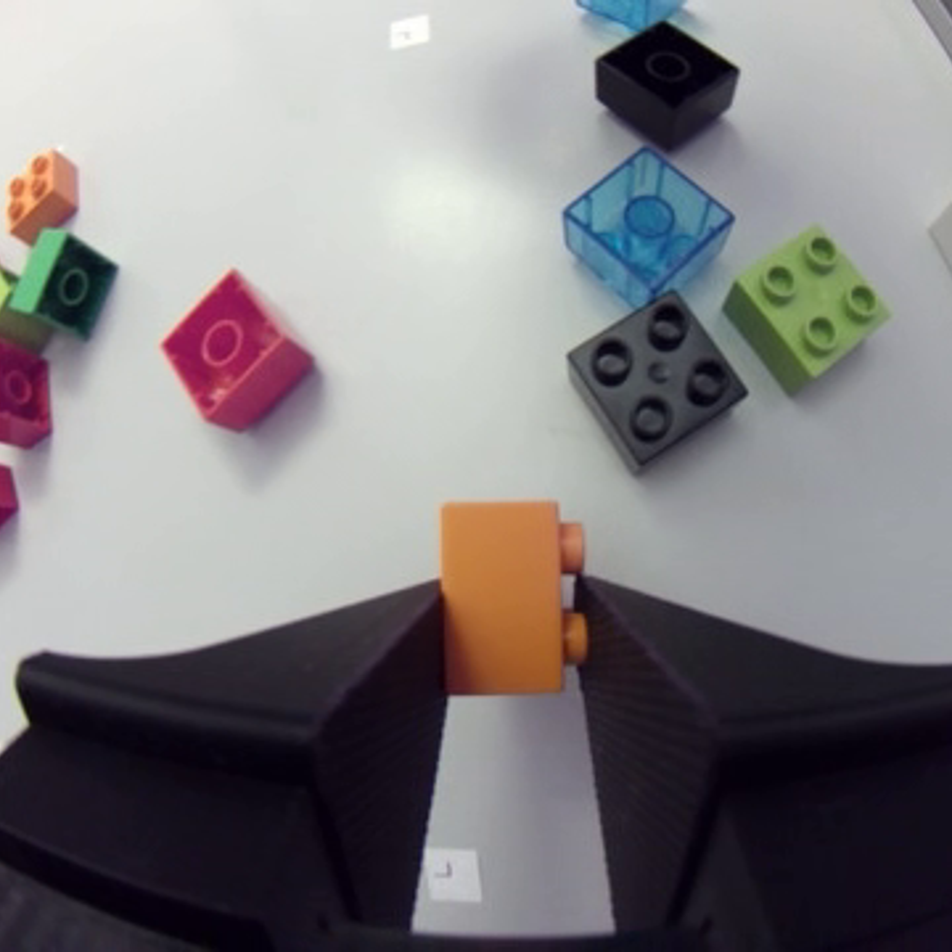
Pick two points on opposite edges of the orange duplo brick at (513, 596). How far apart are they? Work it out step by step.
Actual span ≈ 3.2 cm
Edge pixels: (510, 504), (517, 694)
Apparent span = √((517 − 510)² + (694 − 504)²) = 190 px
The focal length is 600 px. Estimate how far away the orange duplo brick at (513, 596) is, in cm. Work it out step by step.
Depth = focal length × actual span ÷ apparent span = 600 × 3.2 ÷ 190 = 10.1 cm
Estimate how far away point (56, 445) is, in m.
0.175
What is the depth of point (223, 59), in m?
0.205
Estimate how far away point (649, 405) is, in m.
0.133
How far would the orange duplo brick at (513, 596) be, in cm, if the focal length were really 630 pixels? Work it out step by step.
Depth = focal length × actual span ÷ apparent span = 630 × 3.2 ÷ 190 = 10.6 cm
